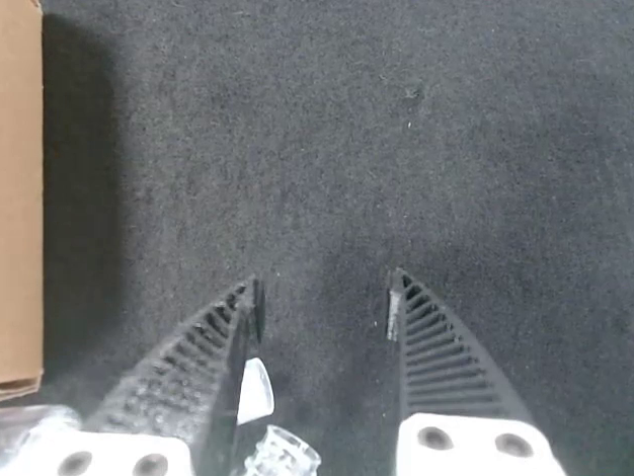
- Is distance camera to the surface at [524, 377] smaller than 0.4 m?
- yes
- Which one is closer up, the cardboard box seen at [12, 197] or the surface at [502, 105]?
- the cardboard box seen at [12, 197]
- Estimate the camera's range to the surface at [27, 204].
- 158 mm
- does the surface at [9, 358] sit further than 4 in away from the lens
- yes
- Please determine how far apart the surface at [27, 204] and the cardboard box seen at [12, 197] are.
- 10 mm
